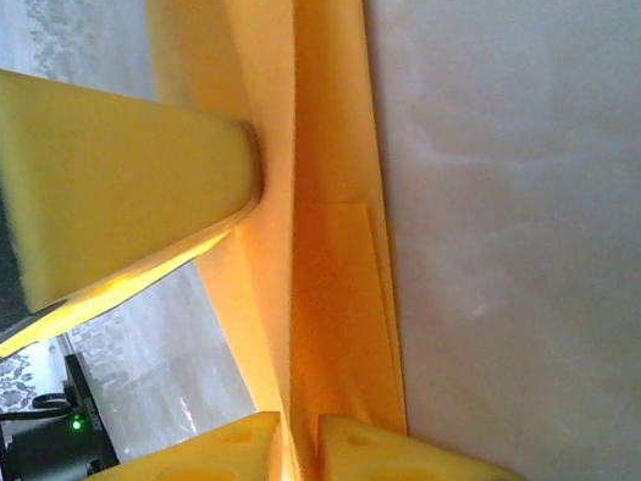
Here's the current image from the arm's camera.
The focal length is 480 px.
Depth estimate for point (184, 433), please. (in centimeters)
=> I'd say 20.1cm.
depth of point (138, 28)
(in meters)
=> It's roughly 0.156m from the lens.
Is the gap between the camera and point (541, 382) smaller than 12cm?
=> yes
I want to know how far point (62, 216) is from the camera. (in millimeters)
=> Around 68mm.
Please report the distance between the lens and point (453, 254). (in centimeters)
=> I'd estimate 6.9cm.
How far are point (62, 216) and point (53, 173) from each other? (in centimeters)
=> About 0.6cm apart.
